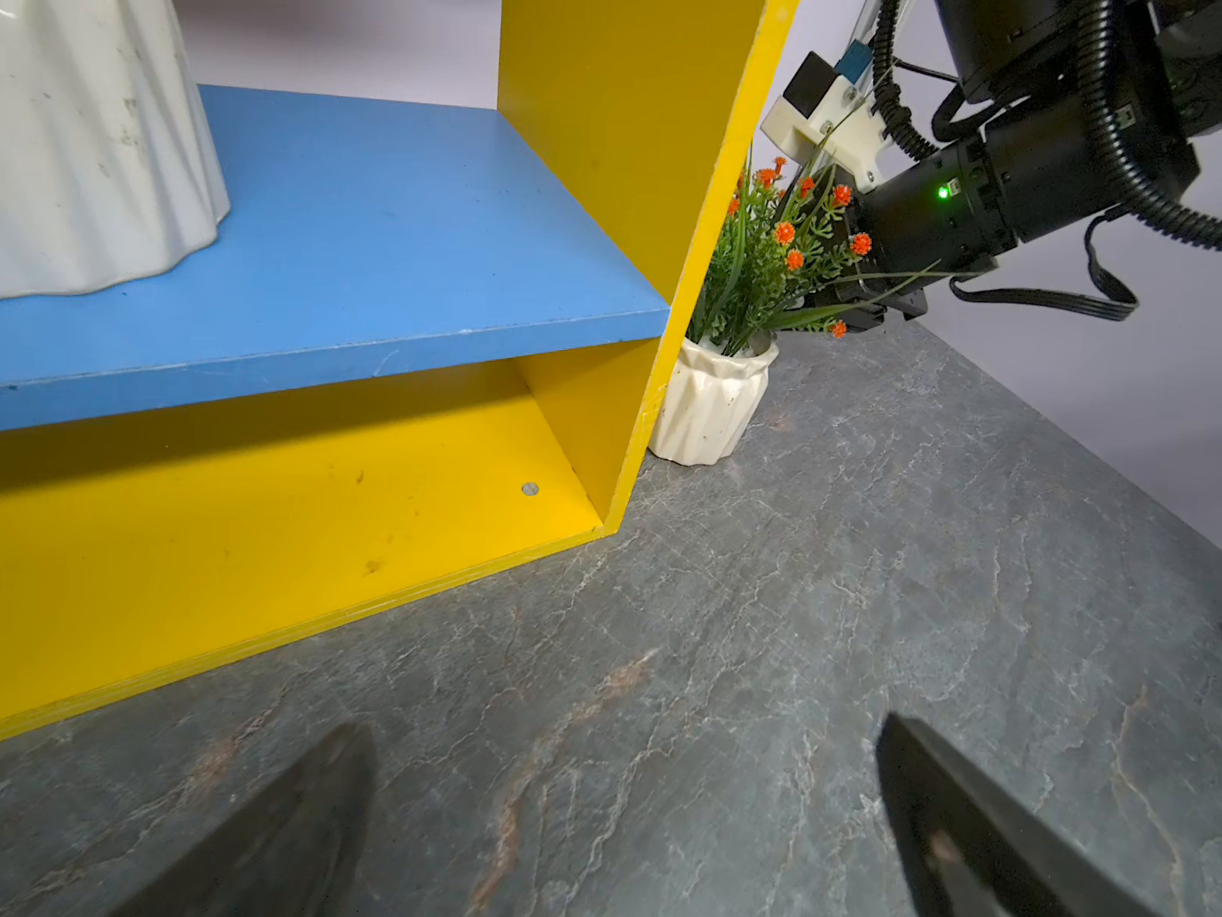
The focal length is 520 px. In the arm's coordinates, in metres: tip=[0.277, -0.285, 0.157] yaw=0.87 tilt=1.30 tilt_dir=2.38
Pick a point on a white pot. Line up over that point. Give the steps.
White pot: pixel (46, 182)
Going straight down, the gripper lands at: (527, 904)
Gap right in the image ≈ -0.145 m
Gap up in the image ≈ 0.096 m
Image right, in the arm's axes = (cos(yaw), sin(yaw)) = (cos(0.87), sin(0.87)) = (0.645, 0.764)
Image up, in the arm's axes = (-sin(yaw), cos(yaw)) = (-0.764, 0.645)
Move = gap right × image right + gap up × image up = -0.145 × (0.645, 0.764) + 0.096 × (-0.764, 0.645) = (-0.167, -0.049) m
Target = tip + move = (0.277, -0.285) + (-0.167, -0.049) = (0.110, -0.334) m
Length of the move = √((-0.167)² + (-0.049)²) = 0.174 m
Lined up to begin with (within 0.02 m)? 0.174 ≥ 0.02, so no
